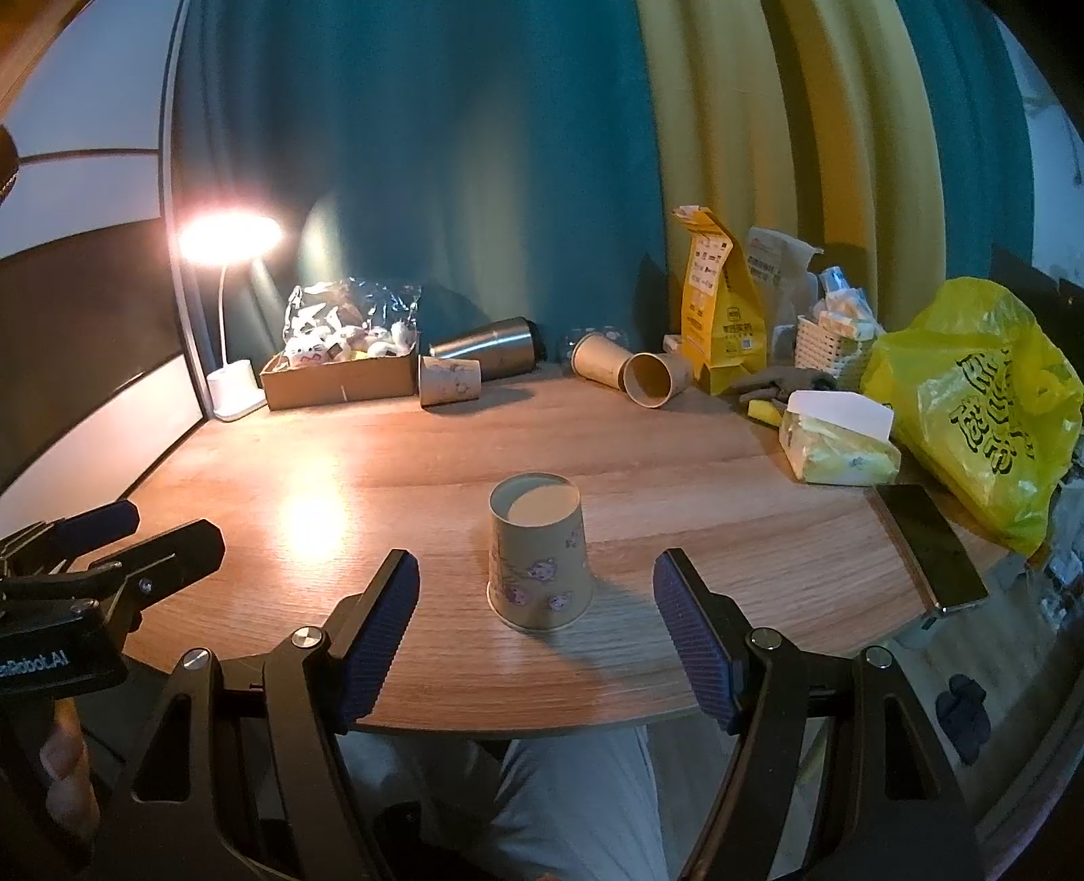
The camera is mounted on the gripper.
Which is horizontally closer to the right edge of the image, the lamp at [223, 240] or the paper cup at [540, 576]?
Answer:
the paper cup
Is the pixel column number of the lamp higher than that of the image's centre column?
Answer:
no
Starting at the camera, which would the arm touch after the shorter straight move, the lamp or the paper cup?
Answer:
the paper cup
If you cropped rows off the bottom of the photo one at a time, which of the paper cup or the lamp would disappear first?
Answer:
the paper cup
